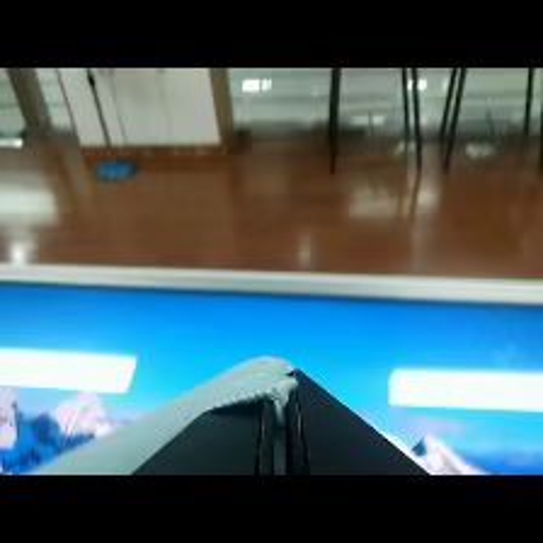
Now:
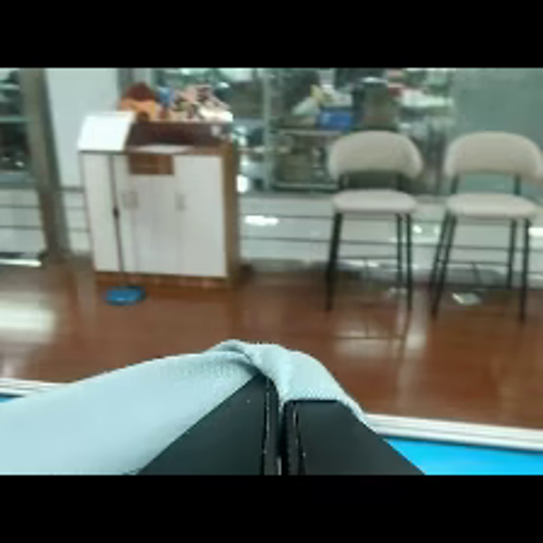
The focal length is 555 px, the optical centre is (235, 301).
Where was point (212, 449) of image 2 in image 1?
on the gripper
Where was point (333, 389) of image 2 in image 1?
moved
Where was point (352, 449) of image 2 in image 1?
on the gripper
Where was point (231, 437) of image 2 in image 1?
on the gripper
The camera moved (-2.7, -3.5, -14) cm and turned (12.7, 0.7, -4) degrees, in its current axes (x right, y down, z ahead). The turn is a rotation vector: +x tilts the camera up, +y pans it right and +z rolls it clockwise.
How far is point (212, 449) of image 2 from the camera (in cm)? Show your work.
In image 1: it moves with the camera, so can't triangulate
Depth by eye ≈ 10.7 cm
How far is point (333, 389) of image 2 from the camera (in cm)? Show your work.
In image 1: it moved, so can't triangulate
Depth by eye ≈ 13.8 cm
